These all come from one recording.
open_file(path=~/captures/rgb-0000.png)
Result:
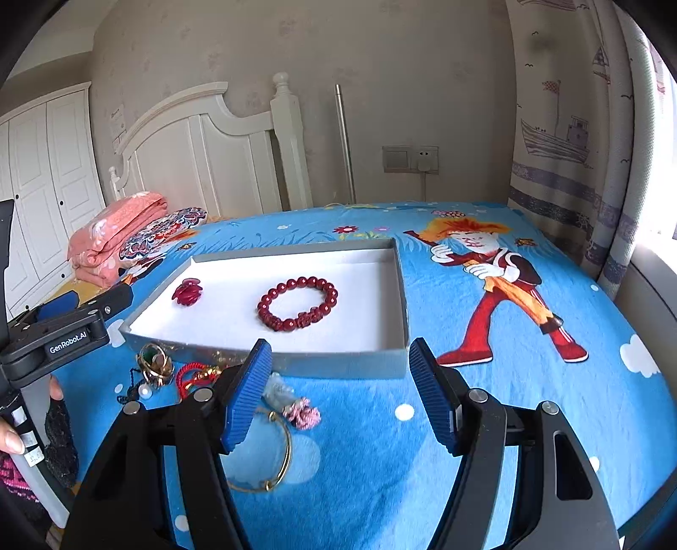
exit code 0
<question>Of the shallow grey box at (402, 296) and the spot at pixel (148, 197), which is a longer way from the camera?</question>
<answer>The spot at pixel (148, 197).</answer>
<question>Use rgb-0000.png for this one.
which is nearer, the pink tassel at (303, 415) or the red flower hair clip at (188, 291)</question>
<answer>The pink tassel.</answer>
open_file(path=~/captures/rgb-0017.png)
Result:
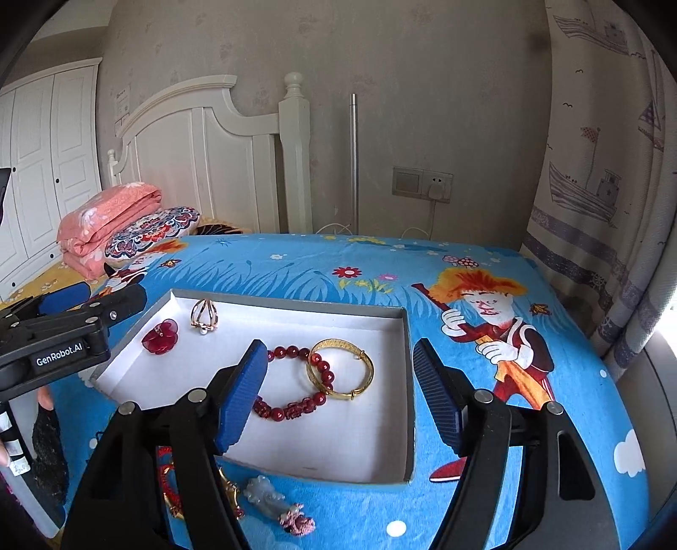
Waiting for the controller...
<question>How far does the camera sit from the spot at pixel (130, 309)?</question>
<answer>About 125 millimetres.</answer>
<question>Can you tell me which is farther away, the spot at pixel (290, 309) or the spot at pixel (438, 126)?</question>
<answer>The spot at pixel (438, 126).</answer>
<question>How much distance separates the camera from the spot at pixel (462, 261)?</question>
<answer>About 415 millimetres.</answer>
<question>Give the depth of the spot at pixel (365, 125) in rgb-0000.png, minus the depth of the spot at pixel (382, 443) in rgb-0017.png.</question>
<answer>558 millimetres.</answer>
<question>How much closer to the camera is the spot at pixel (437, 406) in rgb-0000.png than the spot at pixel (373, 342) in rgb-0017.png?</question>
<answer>178 millimetres.</answer>
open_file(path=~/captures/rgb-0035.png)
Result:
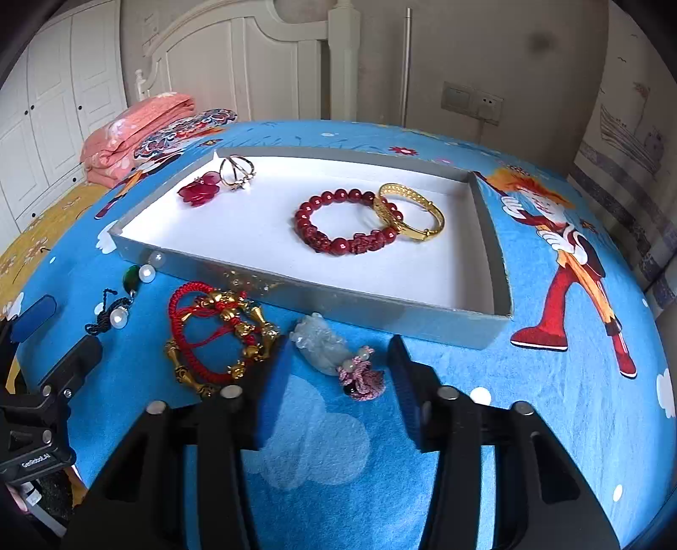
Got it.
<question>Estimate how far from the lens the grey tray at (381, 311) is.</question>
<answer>About 121 millimetres.</answer>
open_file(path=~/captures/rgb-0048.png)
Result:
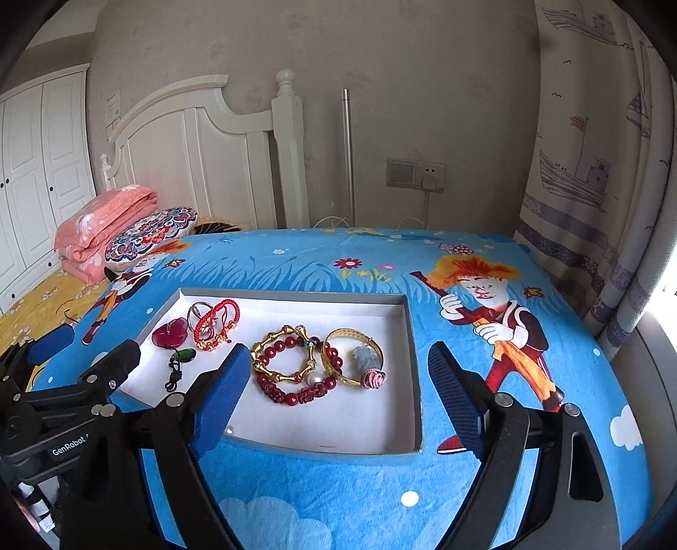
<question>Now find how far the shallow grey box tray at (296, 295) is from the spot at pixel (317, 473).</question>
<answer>About 187 millimetres.</answer>
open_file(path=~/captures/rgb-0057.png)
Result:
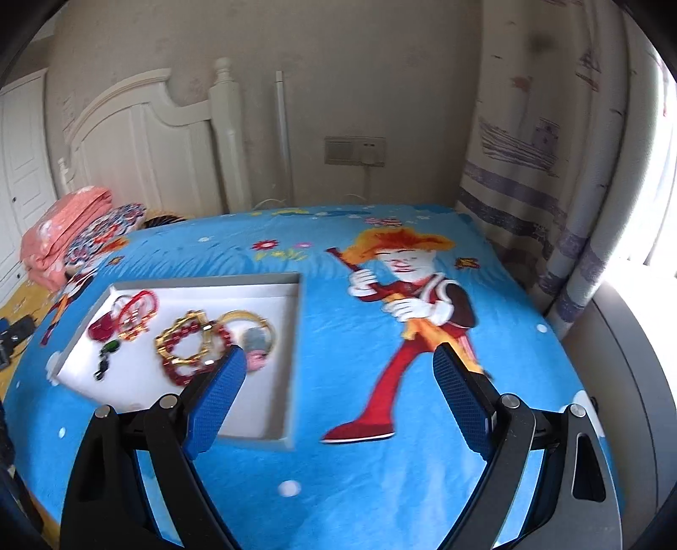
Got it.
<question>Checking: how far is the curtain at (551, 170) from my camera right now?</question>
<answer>About 311 millimetres.</answer>
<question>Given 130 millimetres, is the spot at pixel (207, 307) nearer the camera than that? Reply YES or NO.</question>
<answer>NO.</answer>
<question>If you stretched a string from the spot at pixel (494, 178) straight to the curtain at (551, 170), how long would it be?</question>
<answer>About 113 millimetres.</answer>
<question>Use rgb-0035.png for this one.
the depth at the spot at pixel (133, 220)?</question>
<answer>About 180 millimetres.</answer>
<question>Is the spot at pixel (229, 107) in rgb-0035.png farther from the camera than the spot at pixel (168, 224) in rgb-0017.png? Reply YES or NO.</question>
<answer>YES.</answer>
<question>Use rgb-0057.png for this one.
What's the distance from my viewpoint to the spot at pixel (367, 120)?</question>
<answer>About 637 millimetres.</answer>
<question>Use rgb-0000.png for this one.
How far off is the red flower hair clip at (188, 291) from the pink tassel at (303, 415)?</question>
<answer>About 222 millimetres.</answer>
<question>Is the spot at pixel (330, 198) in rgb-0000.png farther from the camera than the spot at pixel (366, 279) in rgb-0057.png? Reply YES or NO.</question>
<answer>YES.</answer>
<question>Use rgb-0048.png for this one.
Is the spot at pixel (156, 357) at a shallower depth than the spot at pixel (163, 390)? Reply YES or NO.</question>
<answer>NO.</answer>
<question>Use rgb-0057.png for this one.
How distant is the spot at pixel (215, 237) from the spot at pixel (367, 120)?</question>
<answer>About 526 millimetres.</answer>
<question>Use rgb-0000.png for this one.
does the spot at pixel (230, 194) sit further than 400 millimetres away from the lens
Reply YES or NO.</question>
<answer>YES.</answer>
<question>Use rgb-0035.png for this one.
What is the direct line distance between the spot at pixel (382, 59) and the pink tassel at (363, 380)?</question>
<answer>About 841 millimetres.</answer>
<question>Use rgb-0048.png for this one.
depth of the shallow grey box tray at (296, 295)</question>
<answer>About 289 millimetres.</answer>
